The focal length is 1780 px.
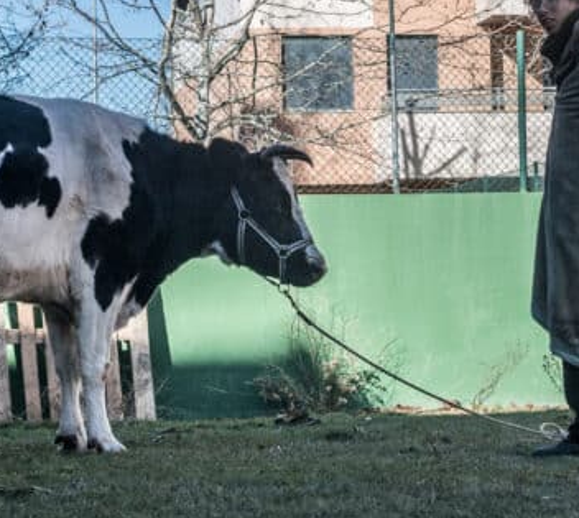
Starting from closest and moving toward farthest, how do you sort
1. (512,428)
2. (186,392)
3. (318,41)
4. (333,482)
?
(333,482) < (512,428) < (186,392) < (318,41)

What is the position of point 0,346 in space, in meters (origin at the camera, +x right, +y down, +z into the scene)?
(-2.25, 0.68, 14.06)

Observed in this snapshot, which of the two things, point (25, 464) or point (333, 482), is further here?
point (25, 464)

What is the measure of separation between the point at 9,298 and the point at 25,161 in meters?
0.82

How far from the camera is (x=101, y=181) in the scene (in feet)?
33.8

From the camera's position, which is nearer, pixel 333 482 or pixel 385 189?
pixel 333 482

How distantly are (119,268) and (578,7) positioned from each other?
3.15 m

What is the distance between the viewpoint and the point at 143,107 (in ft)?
51.9

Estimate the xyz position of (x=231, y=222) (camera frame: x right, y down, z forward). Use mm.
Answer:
(-370, -231, 11323)

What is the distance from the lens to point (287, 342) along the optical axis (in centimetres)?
1513

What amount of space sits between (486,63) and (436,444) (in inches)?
1063

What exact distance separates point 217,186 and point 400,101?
17.7 meters

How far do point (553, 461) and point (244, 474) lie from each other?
149cm

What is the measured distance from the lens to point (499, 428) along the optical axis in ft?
36.7

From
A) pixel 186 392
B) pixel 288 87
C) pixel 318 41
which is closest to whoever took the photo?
pixel 186 392

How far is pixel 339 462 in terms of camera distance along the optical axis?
28.0ft

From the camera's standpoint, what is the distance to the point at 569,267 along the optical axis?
8.79 m

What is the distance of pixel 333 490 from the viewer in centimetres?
736

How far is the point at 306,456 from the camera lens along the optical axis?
357 inches

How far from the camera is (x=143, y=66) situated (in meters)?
21.1

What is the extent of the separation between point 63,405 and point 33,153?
1.43 metres

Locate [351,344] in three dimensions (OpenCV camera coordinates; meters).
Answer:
(0.53, 0.73, 15.33)

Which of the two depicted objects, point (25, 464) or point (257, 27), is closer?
point (25, 464)
